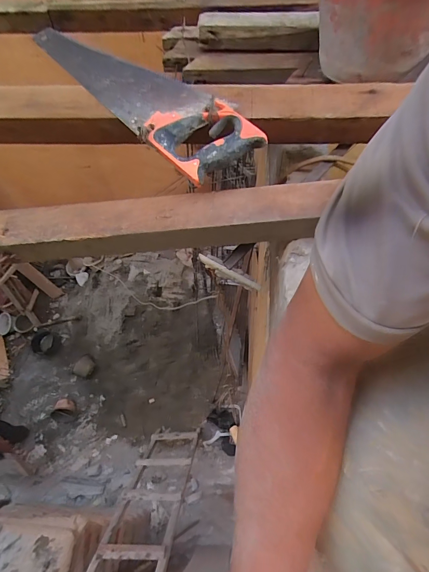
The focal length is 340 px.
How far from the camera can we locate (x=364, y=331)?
8.44 inches

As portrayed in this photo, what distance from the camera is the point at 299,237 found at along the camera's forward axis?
0.51 metres

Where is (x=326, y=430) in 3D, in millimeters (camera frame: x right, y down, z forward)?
(80, 103, 243)

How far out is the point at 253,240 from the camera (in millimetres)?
502

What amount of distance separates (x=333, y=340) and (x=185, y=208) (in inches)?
12.63

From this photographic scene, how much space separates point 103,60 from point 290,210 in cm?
38.2

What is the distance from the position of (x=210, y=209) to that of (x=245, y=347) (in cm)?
254.4

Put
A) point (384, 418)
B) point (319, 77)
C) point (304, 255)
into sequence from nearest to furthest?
point (384, 418) → point (304, 255) → point (319, 77)

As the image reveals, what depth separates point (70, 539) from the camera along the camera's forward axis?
1.83 m

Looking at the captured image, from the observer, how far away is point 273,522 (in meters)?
0.24

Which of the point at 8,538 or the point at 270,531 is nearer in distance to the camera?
the point at 270,531

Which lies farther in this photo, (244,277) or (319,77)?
(244,277)

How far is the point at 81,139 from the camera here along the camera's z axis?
1.825 ft

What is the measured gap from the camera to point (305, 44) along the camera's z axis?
68.7 centimetres

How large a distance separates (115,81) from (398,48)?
1.436ft

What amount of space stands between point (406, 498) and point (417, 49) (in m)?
0.63

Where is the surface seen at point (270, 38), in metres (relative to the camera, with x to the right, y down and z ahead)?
(0.113, -0.495, 0.682)

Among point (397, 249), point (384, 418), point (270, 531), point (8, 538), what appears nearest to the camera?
point (397, 249)

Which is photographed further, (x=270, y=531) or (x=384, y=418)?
(x=384, y=418)

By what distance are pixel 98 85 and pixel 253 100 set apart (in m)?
0.24

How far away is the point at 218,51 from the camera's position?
69.7 centimetres

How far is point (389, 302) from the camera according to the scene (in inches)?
7.83

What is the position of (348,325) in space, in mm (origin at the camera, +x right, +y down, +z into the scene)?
(85, 25, 218)
